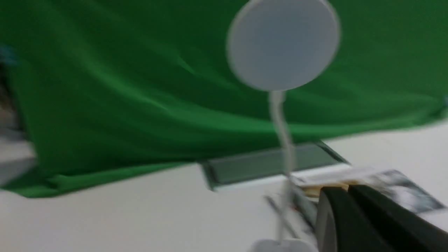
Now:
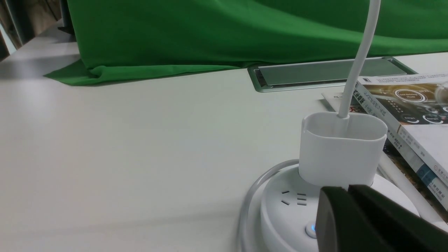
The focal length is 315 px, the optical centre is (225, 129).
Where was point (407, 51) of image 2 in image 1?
[335, 137]
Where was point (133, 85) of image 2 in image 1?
[91, 192]
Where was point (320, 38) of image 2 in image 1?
[261, 135]
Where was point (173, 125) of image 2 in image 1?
[133, 239]
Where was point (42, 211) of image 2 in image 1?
out of view
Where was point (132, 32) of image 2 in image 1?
[89, 144]
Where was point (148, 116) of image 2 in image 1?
[108, 229]
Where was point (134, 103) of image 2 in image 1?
[94, 215]
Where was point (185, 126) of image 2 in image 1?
[145, 239]
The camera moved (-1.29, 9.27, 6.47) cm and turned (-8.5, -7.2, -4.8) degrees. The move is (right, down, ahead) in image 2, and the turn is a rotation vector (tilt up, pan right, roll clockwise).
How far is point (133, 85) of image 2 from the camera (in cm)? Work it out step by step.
In image 1: (91, 192)
Lens distortion: small
Corrected for the turn = (91, 192) rotated by (8.5, 7.2, 4.8) degrees = (135, 134)
Parallax in y = 134 - 85 = 49 px
Pixels from centre = 134 - 129 = 5 px
Depth = (focal length * move down - pixels from centre * move ahead) / parallax = (315 * 9.27 - 5 * 6.47) / 49 = (2920.05 - 32.35) / 49 = 2887.7 / 49 = 58.9 cm
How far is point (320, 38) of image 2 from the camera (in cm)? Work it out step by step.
In image 1: (261, 135)
Lens distortion: small
Corrected for the turn = (261, 135) rotated by (8.5, 7.2, 4.8) degrees = (304, 92)
Parallax in y = 92 - 38 = 54 px
Pixels from centre = 92 - 129 = -37 px
Depth = (focal length * move down - pixels from centre * move ahead) / parallax = (315 * 9.27 - (-37) * 6.47) / 54 = (2920.05 - (-239.39)) / 54 = 3159.44 / 54 = 58.5 cm
